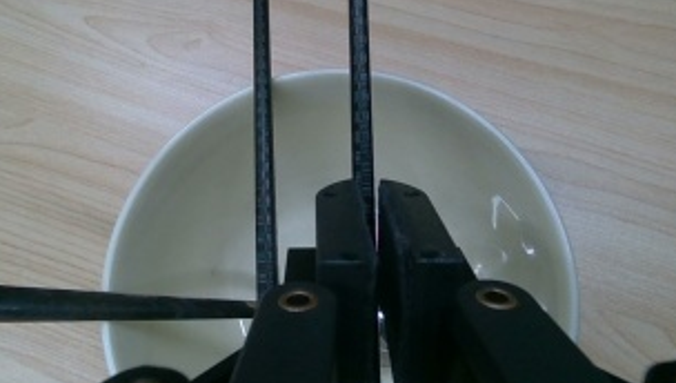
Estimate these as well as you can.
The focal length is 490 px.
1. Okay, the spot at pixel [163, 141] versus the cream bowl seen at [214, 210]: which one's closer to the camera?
the cream bowl seen at [214, 210]
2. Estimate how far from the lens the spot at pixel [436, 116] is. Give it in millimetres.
144 mm
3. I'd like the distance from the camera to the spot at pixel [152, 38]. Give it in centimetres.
23.8 cm
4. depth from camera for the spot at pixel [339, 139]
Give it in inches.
6.4 in
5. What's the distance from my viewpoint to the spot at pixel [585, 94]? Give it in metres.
0.218 m
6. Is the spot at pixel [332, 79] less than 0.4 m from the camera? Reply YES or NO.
YES
